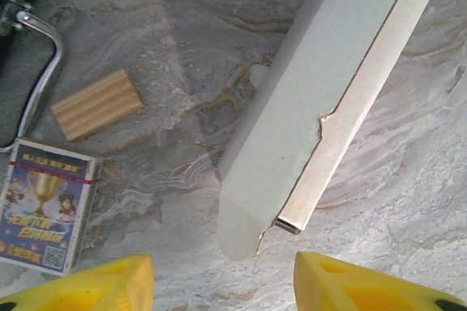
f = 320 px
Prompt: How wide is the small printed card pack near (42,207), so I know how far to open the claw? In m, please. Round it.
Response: around 0.06 m

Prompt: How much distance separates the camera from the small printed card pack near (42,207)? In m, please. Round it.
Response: around 0.22 m

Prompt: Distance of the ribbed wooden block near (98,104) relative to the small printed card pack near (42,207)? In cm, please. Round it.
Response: around 8 cm

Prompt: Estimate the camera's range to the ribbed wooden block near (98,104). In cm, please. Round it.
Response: around 23 cm

